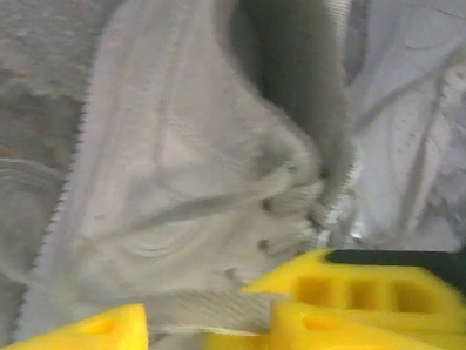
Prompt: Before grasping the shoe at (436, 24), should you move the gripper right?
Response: yes

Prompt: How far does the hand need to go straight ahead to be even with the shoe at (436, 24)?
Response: Something like 0.297 m.

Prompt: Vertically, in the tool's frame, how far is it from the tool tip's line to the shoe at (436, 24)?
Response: I'd say 0.009 m up.

